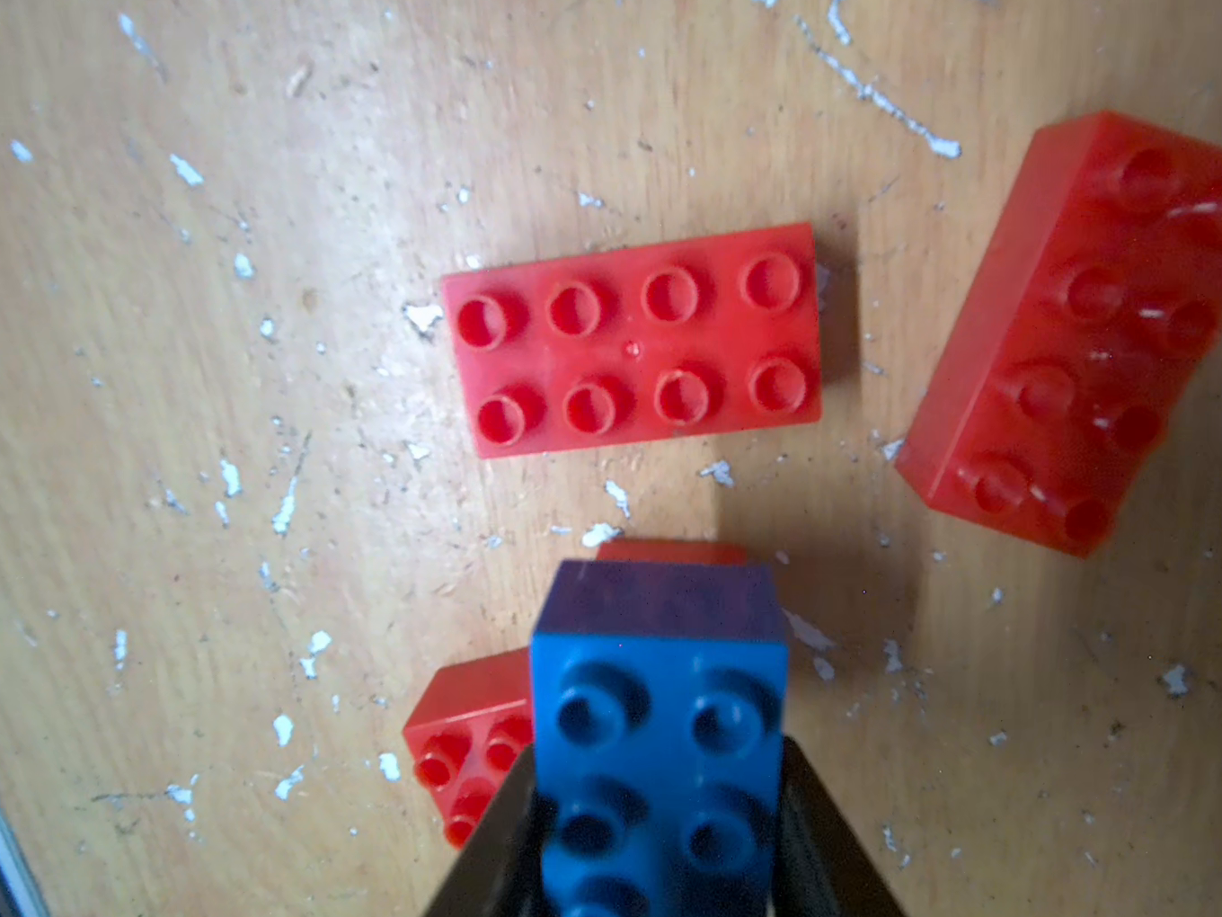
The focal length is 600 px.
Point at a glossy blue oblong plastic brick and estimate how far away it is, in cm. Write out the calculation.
Position in the image: (659, 649)
Edges: (536, 765), (779, 772)
Apparent size = √((779 − 536)² + (772 − 765)²) = 243 px
True size ≈ 3.1 cm
Depth = focal length × true size ÷ apparent size = 600 × 3.1 ÷ 243 = 7.7 cm
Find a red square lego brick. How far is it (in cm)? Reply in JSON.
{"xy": [1144, 215], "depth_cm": 8.8}
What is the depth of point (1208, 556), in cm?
12.5
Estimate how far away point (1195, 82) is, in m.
0.102
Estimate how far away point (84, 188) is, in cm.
12.3
